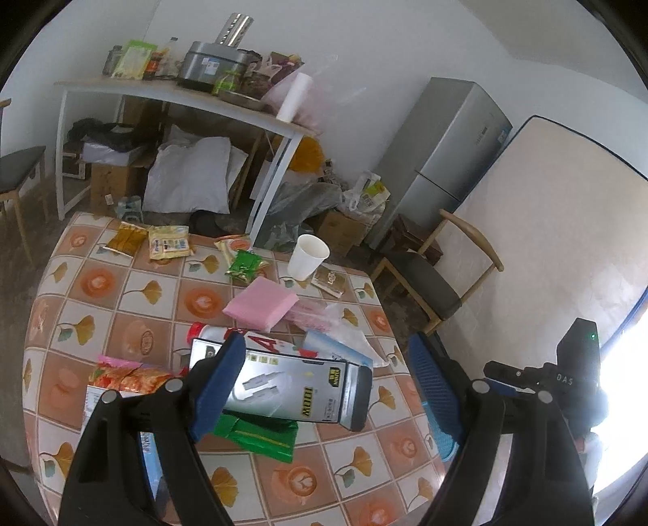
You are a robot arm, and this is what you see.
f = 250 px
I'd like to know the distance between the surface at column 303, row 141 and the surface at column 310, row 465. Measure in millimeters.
Approximately 1795mm
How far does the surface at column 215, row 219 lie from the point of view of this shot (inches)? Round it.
Approximately 52in
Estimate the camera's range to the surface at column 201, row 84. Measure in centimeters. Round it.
Approximately 62cm
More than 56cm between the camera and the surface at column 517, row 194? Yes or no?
Yes
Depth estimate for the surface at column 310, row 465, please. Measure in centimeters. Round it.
Approximately 25cm
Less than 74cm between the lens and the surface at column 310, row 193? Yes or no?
No
